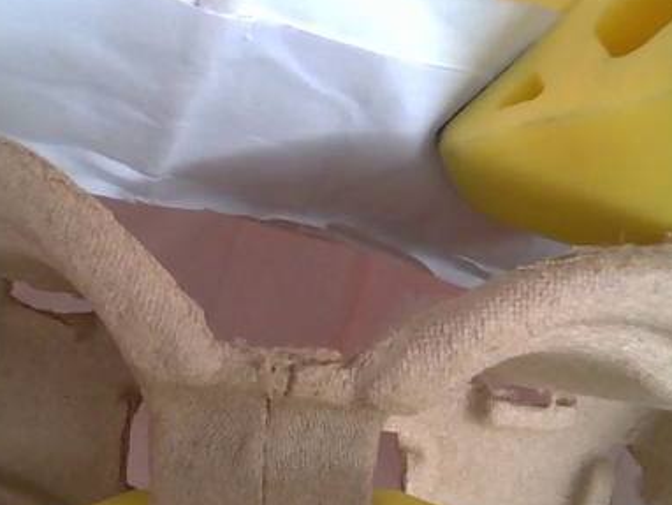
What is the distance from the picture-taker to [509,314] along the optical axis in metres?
0.07

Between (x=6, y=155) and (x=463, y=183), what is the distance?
5.8cm

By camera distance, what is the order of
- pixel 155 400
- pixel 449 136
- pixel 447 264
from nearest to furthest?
pixel 155 400
pixel 449 136
pixel 447 264

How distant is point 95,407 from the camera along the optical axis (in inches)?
4.16

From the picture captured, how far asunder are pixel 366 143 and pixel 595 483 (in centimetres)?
8.5

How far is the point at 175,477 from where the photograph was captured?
2.82 inches

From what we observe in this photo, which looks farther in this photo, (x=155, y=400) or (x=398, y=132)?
(x=398, y=132)

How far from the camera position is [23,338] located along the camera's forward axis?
0.345 ft

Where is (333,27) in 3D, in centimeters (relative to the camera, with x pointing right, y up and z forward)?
(0.0, 2.5, 7.9)

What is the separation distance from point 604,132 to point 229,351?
4.5 cm

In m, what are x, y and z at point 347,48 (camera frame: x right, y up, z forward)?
(0.001, 0.023, 0.081)

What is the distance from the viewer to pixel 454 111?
0.299 ft

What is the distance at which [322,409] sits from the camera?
0.236ft

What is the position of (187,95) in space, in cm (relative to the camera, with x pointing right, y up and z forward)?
(-1.8, 1.9, 8.4)

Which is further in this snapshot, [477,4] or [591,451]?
[591,451]

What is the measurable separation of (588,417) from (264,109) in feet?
0.28

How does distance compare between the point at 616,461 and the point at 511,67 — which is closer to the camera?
the point at 511,67

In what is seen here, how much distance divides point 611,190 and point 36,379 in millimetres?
87

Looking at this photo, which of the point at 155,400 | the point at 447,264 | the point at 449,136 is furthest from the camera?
the point at 447,264

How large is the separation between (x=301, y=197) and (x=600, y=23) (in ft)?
0.15

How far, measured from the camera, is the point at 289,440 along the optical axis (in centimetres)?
7.1

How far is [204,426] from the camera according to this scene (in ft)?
0.23

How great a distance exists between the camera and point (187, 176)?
0.10 metres
